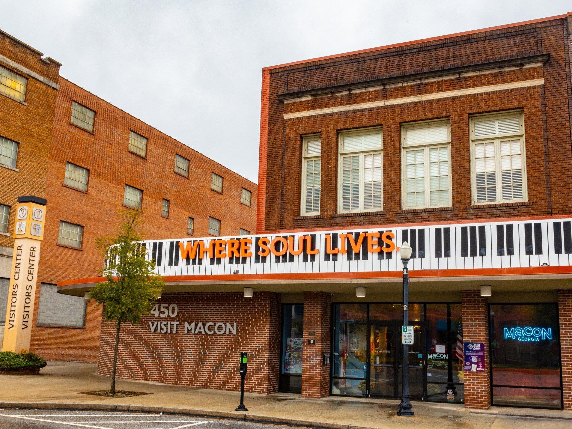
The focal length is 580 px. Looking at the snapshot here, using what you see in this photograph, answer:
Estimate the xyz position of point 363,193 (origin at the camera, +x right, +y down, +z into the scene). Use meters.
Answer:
(2.44, -0.67, 18.23)

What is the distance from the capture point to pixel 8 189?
2831 centimetres

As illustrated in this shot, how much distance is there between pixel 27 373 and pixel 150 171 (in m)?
18.8

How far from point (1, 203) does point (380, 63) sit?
64.8ft

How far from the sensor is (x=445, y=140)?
17538 millimetres

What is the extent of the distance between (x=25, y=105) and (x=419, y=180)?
70.4 feet

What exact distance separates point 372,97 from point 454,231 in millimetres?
5607

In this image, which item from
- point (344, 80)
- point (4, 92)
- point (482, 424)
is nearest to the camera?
point (482, 424)

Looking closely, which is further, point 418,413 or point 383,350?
point 383,350

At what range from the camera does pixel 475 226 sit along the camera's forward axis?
1477 cm

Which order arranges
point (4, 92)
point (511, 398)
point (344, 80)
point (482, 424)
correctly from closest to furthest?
point (482, 424) < point (511, 398) < point (344, 80) < point (4, 92)

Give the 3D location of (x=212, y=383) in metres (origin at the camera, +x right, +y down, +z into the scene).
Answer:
(-2.35, 5.41, 18.48)

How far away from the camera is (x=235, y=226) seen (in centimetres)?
4755

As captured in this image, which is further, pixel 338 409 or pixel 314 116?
pixel 314 116

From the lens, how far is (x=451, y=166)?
1709 centimetres

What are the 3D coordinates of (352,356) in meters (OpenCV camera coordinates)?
(2.02, 4.34, 17.73)

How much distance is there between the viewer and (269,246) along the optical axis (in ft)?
55.9

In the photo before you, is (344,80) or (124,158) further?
(124,158)

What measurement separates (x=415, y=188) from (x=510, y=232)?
3819 millimetres

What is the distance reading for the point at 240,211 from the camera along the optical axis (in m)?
48.6

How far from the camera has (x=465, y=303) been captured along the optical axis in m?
15.6

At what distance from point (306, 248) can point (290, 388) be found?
15.8 ft

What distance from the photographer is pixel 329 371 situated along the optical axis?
17.8 m
